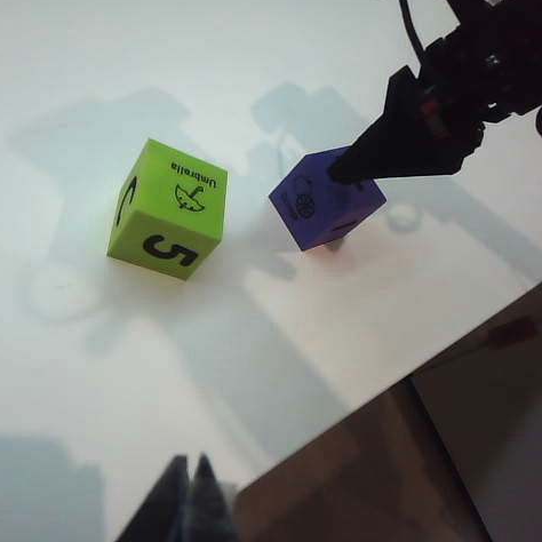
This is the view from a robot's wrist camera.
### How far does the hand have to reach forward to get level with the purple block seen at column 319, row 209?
I'd say 265 mm.

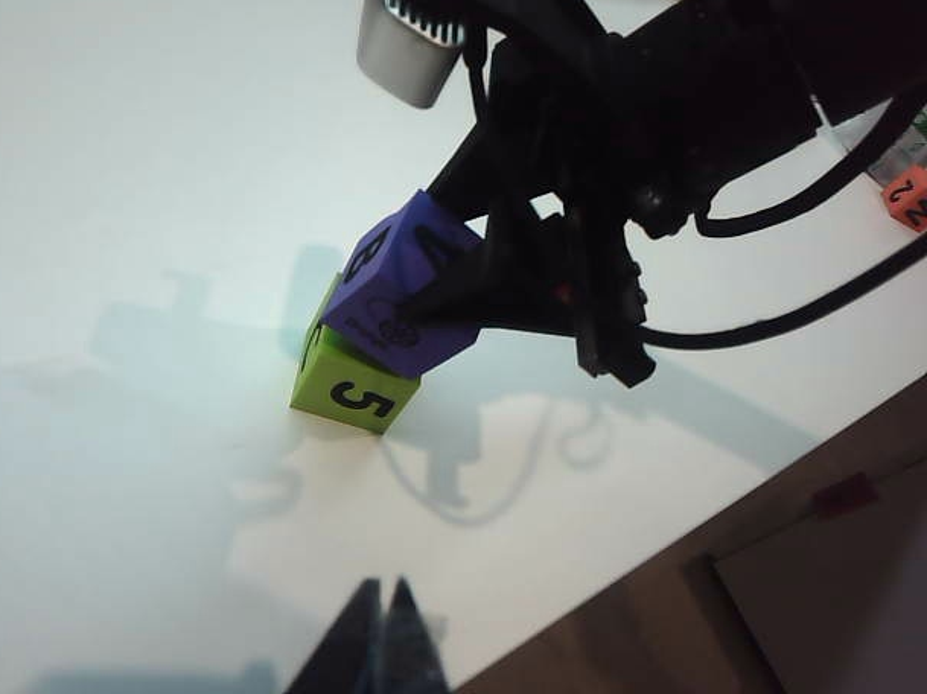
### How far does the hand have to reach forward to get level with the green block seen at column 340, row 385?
I'd say 206 mm.

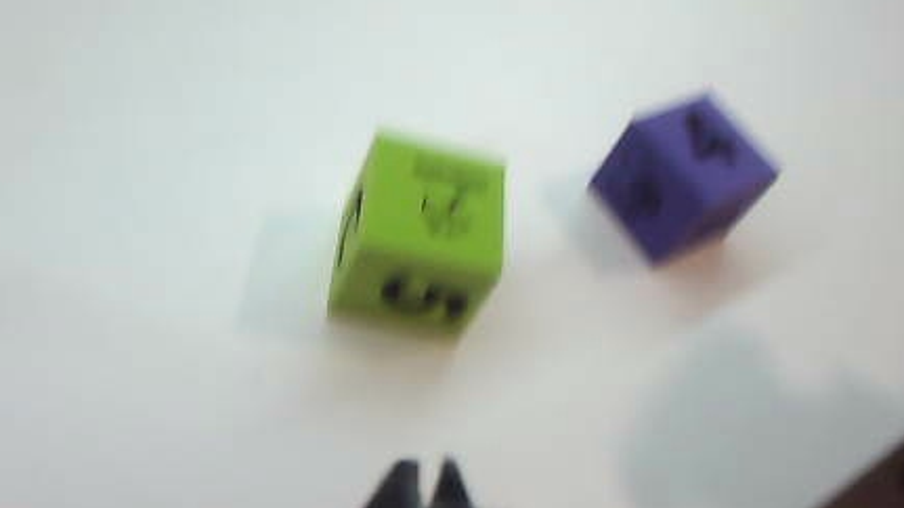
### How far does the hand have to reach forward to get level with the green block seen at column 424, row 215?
I'd say 202 mm.

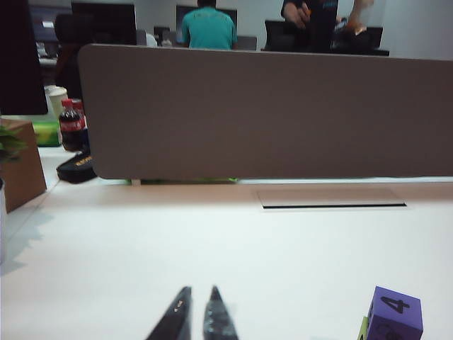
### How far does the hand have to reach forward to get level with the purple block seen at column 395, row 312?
I'd say 178 mm.

